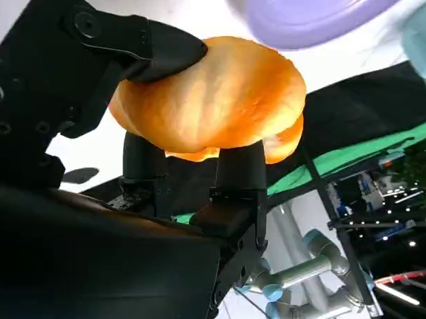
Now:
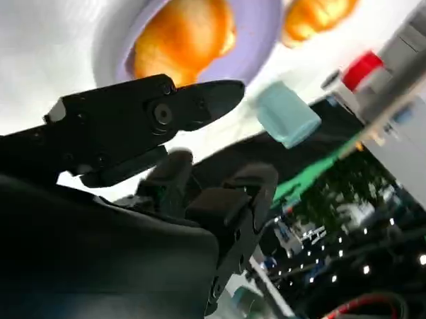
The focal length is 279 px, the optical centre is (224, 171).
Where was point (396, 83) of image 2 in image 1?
out of view
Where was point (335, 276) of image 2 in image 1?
[414, 241]
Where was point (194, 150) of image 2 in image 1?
[307, 79]
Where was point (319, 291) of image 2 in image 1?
[391, 251]
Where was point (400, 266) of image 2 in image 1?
out of view
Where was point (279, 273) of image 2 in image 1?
[351, 223]
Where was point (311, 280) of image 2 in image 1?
[385, 238]
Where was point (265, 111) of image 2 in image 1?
[416, 36]
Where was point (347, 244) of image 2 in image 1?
out of view
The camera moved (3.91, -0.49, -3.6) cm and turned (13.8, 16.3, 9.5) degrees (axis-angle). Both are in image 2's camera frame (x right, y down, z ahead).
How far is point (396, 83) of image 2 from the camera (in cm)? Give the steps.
Same point in image 1: out of view, so can't triangulate
Depth by eye ≈ 180.0 cm
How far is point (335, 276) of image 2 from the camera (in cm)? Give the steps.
Same point in image 1: (414, 241)
Lens distortion: small
With the camera's turn undone = (414, 241) rotated by (-13.8, -16.3, -9.5) degrees = (337, 277)
Parallax in x = 337 - 335 = 2 px, too small to triangulate
Depth by eye ≈ 442.4 cm
